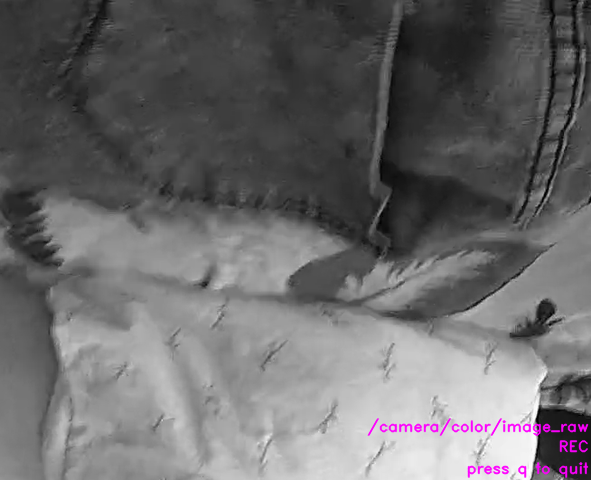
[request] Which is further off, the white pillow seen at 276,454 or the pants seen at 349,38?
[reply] white pillow
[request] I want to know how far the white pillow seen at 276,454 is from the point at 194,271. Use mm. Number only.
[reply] 141
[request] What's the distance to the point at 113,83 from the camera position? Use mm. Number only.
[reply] 187
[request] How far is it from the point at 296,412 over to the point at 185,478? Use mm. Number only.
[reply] 97
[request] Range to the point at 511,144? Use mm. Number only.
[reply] 161
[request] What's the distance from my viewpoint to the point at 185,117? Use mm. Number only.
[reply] 198
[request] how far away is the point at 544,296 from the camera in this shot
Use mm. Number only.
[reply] 345
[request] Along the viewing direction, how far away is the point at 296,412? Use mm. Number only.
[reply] 358
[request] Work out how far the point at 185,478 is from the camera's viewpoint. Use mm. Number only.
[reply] 372
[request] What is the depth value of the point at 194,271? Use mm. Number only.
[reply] 385
